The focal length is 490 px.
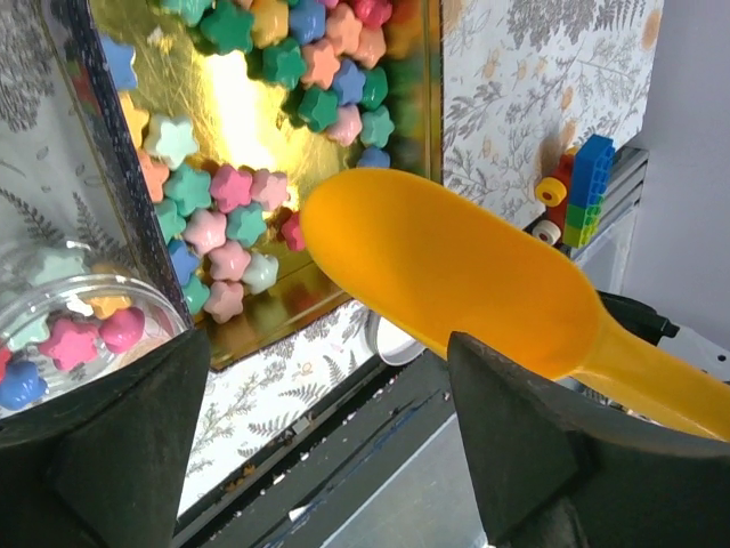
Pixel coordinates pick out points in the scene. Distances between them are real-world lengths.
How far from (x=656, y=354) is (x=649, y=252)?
660 millimetres

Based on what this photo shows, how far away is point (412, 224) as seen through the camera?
20.0 centimetres

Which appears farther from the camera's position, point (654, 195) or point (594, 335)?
point (654, 195)

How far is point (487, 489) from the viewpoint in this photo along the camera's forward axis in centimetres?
11.3

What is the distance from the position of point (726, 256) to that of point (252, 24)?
71.6cm

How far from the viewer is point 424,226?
19.9 cm

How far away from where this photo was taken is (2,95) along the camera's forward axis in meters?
0.177

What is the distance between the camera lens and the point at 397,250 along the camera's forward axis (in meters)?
0.198

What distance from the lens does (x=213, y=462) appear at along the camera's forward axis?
0.320 metres

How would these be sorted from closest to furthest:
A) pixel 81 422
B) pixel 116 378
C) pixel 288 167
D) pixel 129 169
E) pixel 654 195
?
pixel 81 422 < pixel 116 378 < pixel 129 169 < pixel 288 167 < pixel 654 195

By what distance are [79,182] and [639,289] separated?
2.692ft

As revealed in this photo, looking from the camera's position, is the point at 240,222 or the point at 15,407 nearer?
the point at 15,407

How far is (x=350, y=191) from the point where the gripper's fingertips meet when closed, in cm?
7.8

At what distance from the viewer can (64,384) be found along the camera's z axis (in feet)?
0.733

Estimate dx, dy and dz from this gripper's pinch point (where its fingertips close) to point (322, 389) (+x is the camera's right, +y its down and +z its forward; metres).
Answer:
(-0.022, 0.068, 0.225)

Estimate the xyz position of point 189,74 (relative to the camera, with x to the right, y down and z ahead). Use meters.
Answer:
(-0.081, -0.091, 0.220)

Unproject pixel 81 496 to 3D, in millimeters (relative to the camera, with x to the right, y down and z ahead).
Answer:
(-44, 34, 72)

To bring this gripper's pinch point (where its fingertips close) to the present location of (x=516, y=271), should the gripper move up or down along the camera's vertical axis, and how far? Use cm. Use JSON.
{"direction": "up", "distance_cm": 2.1}

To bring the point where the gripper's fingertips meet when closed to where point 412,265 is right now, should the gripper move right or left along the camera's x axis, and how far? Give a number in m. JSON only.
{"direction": "right", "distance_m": 0.030}

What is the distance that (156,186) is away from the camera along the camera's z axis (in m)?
0.214

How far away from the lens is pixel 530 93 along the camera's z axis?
0.434 m

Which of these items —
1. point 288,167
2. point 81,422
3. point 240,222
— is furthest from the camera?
point 288,167

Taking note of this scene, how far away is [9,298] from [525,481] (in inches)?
7.96

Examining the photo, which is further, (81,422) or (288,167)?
(288,167)

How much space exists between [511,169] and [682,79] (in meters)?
0.323

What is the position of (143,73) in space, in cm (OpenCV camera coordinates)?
(-9.5, -8.6, 20.5)

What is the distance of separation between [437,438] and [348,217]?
1.306 ft
